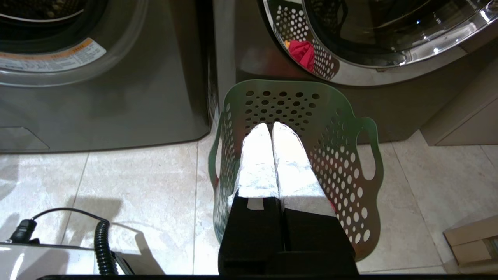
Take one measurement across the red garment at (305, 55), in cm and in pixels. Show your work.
Actual span ≈ 4.8 cm
Edges: (291, 55), (314, 56)
Span in the image = √((314 − 291)² + (56 − 55)²) = 23 px
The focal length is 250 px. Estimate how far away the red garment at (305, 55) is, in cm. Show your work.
Distance from the camera = focal length × actual span / span in the image = 250 × 4.8 / 23 = 52.2 cm
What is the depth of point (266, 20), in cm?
45.0
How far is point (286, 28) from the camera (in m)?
0.46
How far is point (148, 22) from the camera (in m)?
0.47
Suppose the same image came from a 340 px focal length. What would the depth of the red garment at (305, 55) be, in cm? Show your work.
Distance from the camera = focal length × actual span / span in the image = 340 × 4.8 / 23 = 71.0 cm
